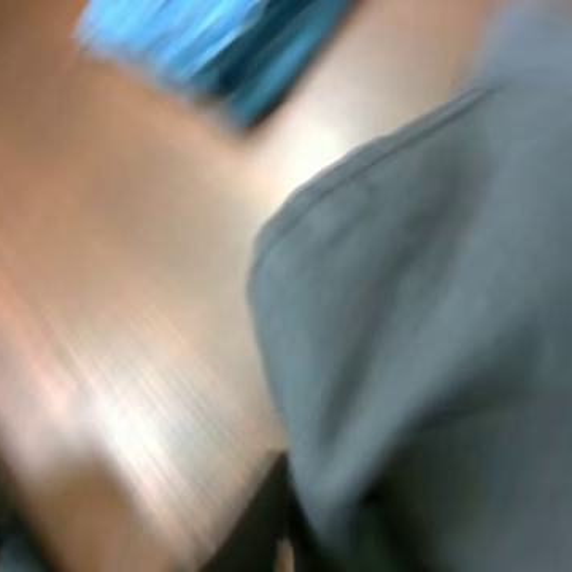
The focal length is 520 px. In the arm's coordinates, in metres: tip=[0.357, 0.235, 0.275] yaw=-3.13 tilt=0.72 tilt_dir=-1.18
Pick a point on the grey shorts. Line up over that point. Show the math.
Grey shorts: pixel (544, 286)
Spot straight below the gripper: (444, 424)
Error right in the picture ≈ 0.070 m
Error up in the picture ≈ 0.092 m
Picture right, in the arm's axes = (cos(yaw), sin(yaw)) = (cos(-3.13), sin(-3.13)) = (-1.000, -0.012)
Picture up, in the arm's axes = (-sin(yaw), cos(yaw)) = (0.012, -1.000)
Move = error right · picture right + error up · picture up = 0.070 · (-1.000, -0.012) + 0.092 · (0.012, -1.000) = (-0.069, -0.093) m
Target = tip + move = (0.357, 0.235) + (-0.069, -0.093) = (0.288, 0.142) m
Distance to move = √((-0.069)² + (-0.093)²) = 0.116 m
Lined up already (within 0.02 m)? 0.116 ≥ 0.02, so no
